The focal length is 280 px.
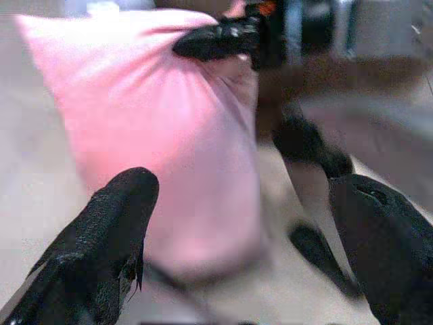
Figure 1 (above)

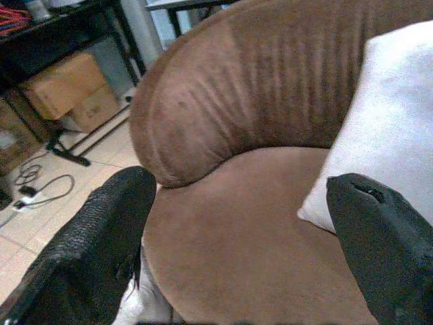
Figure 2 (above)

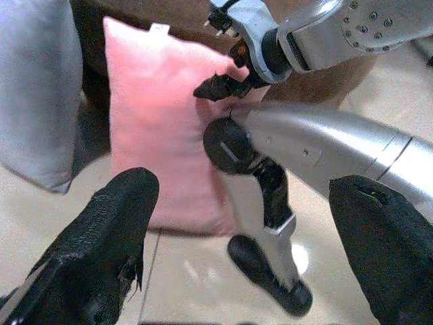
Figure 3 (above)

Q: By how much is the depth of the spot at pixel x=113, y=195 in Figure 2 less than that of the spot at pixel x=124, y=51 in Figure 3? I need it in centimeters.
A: 32.5
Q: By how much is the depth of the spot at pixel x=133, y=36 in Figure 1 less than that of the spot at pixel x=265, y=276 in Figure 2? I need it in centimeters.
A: 21.4
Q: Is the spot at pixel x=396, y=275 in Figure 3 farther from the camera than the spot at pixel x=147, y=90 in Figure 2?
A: No.
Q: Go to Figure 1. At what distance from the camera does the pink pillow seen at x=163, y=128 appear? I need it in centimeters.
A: 31.0
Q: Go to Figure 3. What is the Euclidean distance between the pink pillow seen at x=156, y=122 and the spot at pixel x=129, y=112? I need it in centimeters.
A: 5.2
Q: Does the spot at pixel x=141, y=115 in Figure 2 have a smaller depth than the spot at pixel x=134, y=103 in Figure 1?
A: No.
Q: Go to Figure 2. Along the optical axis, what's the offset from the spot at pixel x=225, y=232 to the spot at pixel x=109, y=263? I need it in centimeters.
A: -49.6
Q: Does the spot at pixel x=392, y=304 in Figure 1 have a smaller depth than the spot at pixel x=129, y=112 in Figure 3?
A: Yes.
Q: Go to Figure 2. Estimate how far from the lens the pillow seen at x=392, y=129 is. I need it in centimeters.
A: 40.6
